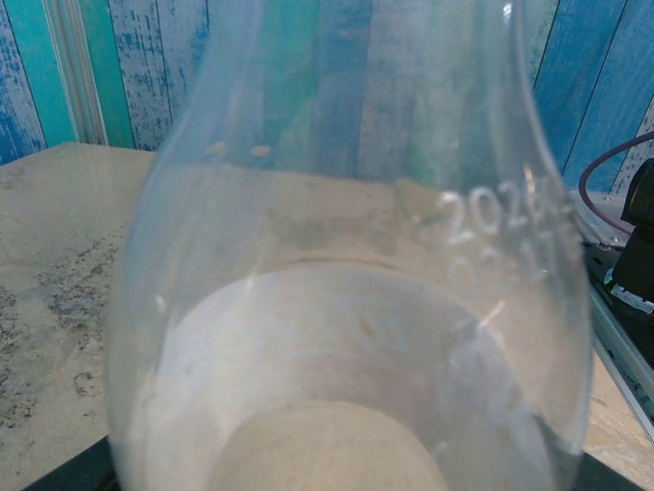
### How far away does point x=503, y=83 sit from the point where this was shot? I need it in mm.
It's roughly 553 millimetres from the lens.

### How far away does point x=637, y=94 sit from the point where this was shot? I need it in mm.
Somewhere near 557 millimetres.

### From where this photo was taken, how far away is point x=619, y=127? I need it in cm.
Roughly 58.0 centimetres.

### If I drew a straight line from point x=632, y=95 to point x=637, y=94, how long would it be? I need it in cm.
Close to 0.6 centimetres.

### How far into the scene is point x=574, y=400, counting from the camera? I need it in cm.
It's 26.8 centimetres away.

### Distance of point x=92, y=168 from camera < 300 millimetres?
Nope

